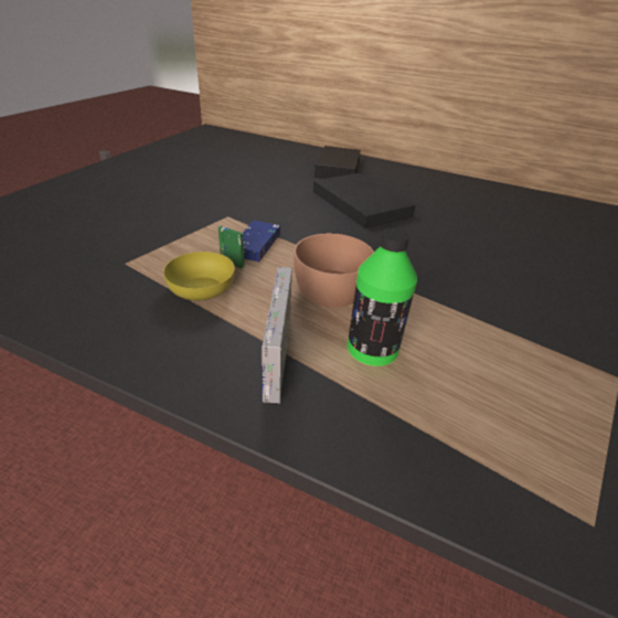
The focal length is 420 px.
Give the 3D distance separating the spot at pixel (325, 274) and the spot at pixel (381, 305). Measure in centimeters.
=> About 12.5 cm
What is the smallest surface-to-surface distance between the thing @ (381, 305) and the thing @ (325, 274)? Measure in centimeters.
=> About 4.8 cm
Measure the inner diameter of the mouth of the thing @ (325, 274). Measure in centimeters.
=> About 11.3 cm
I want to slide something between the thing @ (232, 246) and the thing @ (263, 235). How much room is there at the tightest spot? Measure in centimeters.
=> About 1.3 cm
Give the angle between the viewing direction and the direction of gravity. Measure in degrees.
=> About 52 deg
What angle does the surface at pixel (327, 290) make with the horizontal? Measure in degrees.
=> About 82 deg
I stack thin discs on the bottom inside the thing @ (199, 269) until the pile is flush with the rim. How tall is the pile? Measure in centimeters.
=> About 3.3 cm
